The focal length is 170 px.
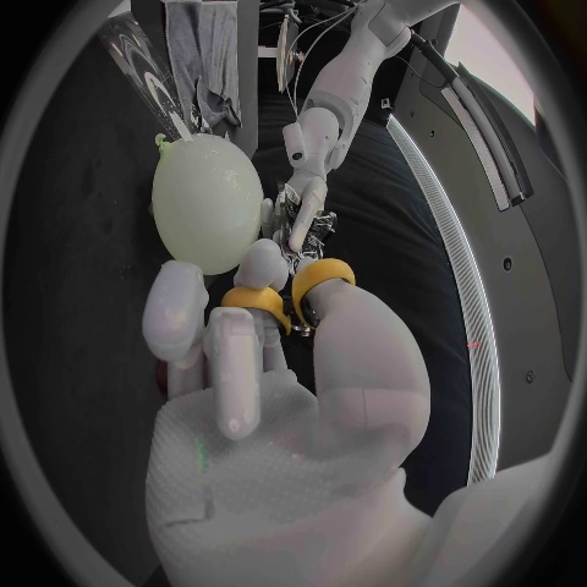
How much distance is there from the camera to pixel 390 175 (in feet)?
4.507

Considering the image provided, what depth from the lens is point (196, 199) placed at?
0.153m

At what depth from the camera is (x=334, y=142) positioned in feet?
0.751

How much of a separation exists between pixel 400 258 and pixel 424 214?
2.446 ft

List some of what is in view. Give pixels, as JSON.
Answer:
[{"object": "packet", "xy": [317, 225]}]

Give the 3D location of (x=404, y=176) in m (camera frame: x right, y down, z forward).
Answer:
(1.295, -1.053, 1.424)

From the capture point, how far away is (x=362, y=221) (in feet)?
3.593

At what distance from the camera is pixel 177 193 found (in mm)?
145

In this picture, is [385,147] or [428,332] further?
[385,147]

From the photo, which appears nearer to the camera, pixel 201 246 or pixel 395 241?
pixel 201 246

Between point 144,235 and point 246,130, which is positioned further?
point 246,130

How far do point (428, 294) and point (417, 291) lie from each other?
0.130m

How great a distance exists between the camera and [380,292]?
94.3 centimetres

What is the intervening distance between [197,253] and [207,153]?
0.321 feet

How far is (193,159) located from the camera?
140 millimetres

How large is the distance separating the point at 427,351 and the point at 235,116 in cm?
138.4

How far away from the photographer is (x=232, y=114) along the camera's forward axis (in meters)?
0.329

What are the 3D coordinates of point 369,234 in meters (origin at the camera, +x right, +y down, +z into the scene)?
(0.575, -0.337, 1.072)
